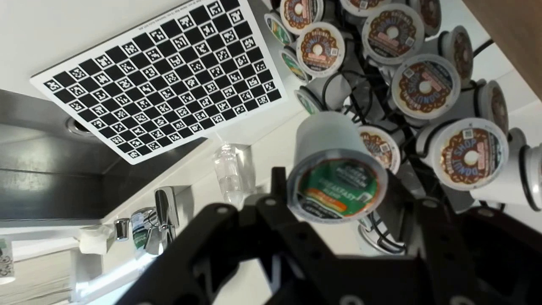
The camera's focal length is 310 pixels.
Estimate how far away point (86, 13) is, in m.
0.348
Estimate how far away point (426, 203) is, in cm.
12.4
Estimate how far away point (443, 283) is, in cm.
7.5
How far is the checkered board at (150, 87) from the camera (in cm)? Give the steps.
True size ≈ 28.8 cm
Opposite edges: (79, 119), (262, 39)
Size in the image = √((262 - 79)² + (119 - 39)²) = 200 px
Distance from the camera = focal length × true size / size in the image = 310 × 28.8 / 200 = 44.6 cm
